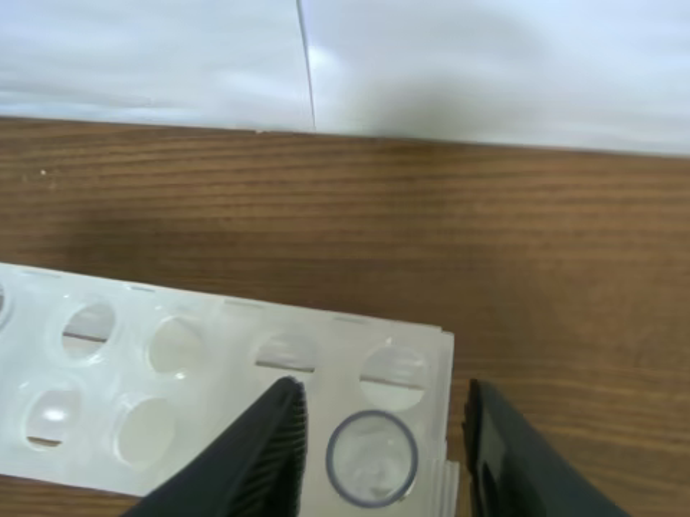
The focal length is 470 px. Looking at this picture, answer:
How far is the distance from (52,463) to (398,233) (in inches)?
6.80

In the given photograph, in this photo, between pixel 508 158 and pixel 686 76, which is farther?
pixel 508 158

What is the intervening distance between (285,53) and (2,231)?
0.176 m

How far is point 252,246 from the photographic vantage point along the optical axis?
247mm

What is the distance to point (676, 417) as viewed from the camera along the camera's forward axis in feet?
0.659

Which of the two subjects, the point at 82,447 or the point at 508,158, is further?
the point at 508,158

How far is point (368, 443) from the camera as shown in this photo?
0.119 meters

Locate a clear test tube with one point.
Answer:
(373, 458)

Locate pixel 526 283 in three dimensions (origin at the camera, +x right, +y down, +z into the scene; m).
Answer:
(0.093, 0.013, 0.232)

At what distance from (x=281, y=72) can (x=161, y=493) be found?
8.34 inches

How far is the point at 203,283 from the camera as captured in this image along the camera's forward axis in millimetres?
240

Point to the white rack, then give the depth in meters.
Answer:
[141,376], 0.131 meters

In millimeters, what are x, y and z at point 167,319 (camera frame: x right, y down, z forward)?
(-49, 17, 136)

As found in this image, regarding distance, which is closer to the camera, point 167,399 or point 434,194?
point 167,399

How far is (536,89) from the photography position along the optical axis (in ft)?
0.750

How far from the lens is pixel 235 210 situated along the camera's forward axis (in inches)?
10.10

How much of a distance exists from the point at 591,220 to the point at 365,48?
149 mm

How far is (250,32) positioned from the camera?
0.716 feet

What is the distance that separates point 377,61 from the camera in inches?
8.85
